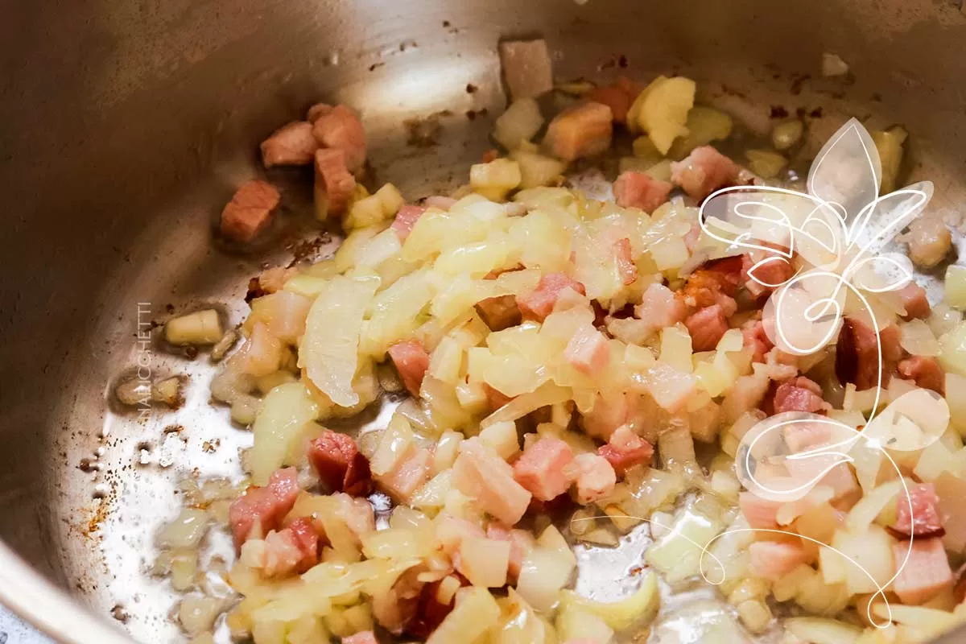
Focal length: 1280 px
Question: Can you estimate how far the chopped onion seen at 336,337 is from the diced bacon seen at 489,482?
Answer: 4.7 centimetres

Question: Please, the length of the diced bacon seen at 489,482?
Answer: 1.8 centimetres

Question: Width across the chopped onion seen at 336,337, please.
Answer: 1.1 centimetres

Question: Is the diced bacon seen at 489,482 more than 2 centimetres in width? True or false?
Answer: false

